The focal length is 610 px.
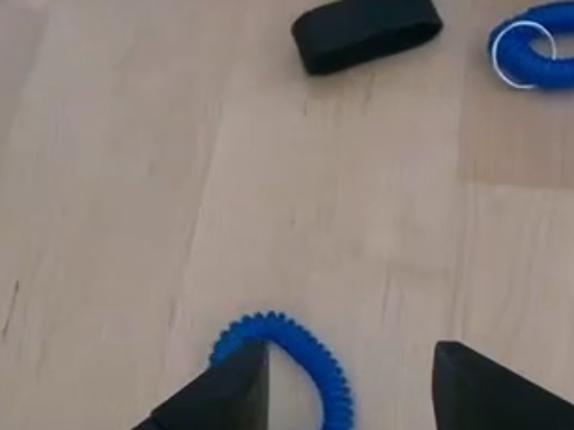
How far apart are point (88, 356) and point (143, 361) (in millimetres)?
21

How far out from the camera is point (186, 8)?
0.907ft

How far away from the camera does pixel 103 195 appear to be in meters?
0.244

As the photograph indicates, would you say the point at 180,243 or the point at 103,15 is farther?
the point at 103,15

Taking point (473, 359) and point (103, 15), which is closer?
point (473, 359)

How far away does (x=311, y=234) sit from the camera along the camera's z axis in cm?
22.3

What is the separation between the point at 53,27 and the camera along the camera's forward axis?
285 mm

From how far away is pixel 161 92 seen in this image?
0.854 feet

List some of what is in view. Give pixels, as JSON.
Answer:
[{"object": "blue coil ring", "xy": [307, 399]}]

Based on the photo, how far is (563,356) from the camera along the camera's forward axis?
0.192 meters

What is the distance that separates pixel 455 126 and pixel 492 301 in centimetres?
6.9

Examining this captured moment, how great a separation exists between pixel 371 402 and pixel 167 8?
19.3 cm

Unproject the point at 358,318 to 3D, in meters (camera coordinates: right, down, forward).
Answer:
(0.025, 0.036, 0.208)

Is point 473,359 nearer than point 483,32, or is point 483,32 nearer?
point 473,359

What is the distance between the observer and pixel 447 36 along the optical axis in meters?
0.248

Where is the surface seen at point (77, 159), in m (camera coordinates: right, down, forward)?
(-0.087, -0.022, 0.254)

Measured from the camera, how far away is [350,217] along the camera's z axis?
22.4 cm

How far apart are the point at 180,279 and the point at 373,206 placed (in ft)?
0.250
